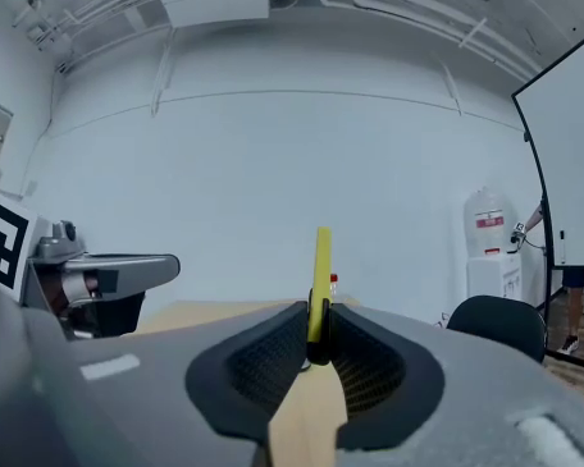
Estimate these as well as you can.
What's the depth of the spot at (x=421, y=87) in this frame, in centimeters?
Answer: roughly 107.7 centimeters
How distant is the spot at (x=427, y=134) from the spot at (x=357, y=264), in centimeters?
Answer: roughly 105.1 centimeters
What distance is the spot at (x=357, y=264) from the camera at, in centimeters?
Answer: roughly 105.1 centimeters
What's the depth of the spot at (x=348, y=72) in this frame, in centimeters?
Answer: roughly 109.1 centimeters
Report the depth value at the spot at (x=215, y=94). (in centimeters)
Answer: roughly 109.9 centimeters
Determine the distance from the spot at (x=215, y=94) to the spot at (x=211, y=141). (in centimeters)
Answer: roughly 37.6 centimeters
